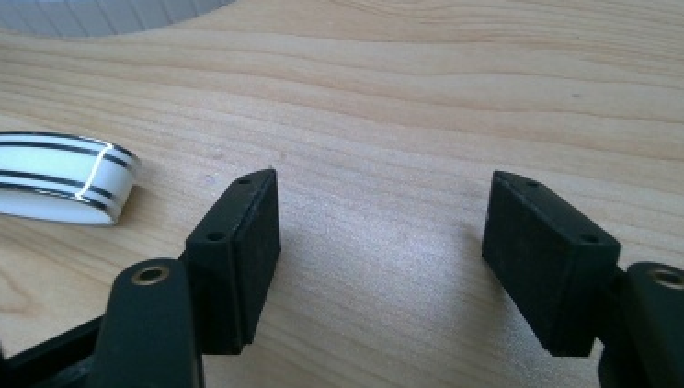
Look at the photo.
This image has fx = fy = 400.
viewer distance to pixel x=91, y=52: 144 mm.
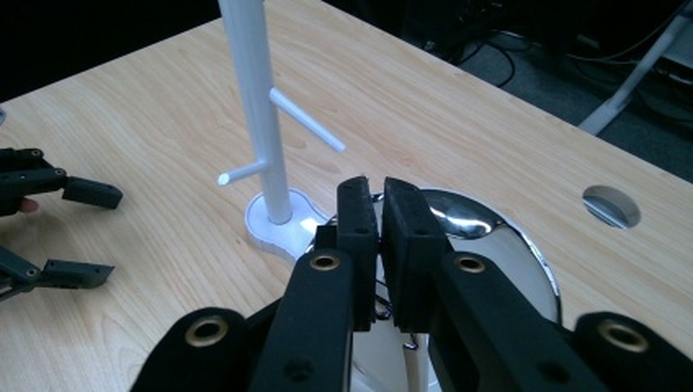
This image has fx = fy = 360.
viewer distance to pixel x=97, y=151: 357 mm.
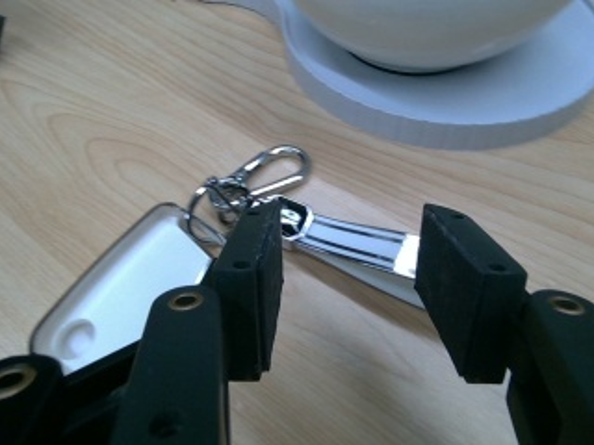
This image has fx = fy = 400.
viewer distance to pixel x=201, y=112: 199 mm.
